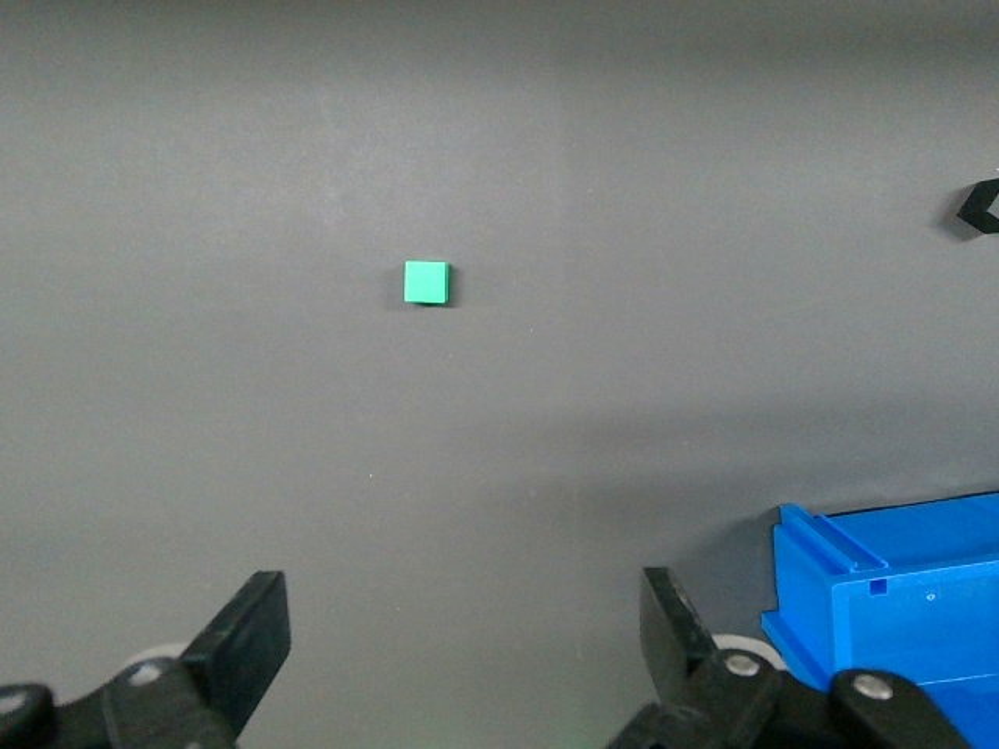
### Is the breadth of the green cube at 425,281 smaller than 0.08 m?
yes

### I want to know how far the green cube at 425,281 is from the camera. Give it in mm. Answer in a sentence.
From where the picture was taken, the green cube at 425,281 is about 530 mm away.

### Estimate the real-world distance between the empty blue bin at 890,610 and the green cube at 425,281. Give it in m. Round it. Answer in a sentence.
The distance from the empty blue bin at 890,610 to the green cube at 425,281 is 0.58 m.

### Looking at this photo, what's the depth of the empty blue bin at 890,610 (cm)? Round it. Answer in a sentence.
In camera coordinates, the empty blue bin at 890,610 has a depth of 62 cm.

